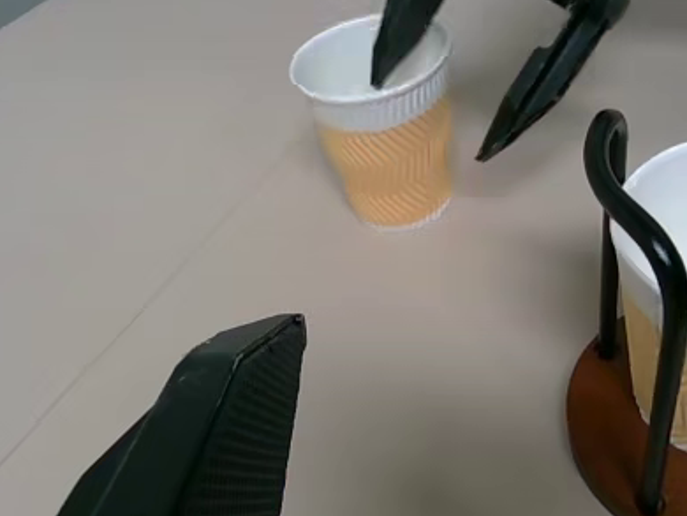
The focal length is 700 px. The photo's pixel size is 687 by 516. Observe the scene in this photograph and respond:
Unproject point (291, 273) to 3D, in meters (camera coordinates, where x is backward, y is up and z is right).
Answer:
(-0.348, -0.008, -0.025)

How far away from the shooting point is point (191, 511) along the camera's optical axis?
0.07 m

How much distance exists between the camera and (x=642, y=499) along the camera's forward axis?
0.667ft

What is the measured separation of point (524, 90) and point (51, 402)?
9.89 inches

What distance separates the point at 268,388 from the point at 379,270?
24.8 centimetres

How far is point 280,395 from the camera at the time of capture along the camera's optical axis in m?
0.09

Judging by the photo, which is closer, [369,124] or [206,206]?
[369,124]

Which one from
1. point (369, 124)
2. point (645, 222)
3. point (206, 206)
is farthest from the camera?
point (206, 206)

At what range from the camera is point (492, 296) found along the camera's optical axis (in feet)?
0.99

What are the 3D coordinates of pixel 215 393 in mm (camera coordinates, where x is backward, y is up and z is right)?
(-75, -14, -13)

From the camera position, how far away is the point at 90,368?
0.34m

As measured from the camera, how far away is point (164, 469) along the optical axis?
6.6 centimetres

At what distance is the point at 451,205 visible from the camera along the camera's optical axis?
35.2cm

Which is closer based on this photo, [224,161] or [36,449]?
[36,449]

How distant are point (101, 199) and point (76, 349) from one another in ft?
0.39

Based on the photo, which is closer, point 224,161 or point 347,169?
point 347,169

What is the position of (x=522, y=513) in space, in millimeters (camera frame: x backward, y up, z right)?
(-232, -89, 62)

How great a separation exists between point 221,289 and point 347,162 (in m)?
0.09

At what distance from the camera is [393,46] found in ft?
1.01

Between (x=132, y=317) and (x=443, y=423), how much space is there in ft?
0.56

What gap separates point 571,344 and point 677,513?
83 millimetres

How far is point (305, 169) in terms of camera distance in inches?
15.97

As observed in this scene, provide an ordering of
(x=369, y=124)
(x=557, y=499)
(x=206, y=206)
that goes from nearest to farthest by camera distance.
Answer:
(x=557, y=499) → (x=369, y=124) → (x=206, y=206)
